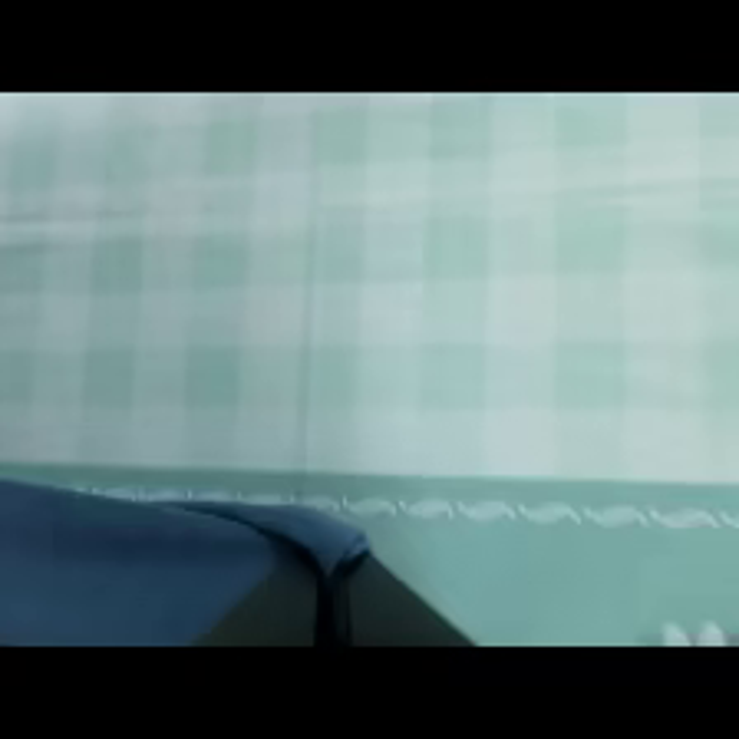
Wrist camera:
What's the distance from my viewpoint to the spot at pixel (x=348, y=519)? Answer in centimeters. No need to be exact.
Estimated at 47 cm.
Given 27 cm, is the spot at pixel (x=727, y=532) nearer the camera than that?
No.
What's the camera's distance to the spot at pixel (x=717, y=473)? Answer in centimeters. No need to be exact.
Its depth is about 41 cm.
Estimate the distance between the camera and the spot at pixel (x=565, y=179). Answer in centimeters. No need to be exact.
I'd say 46 cm.
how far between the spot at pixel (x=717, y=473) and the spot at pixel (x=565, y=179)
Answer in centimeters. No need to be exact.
roughly 19 cm
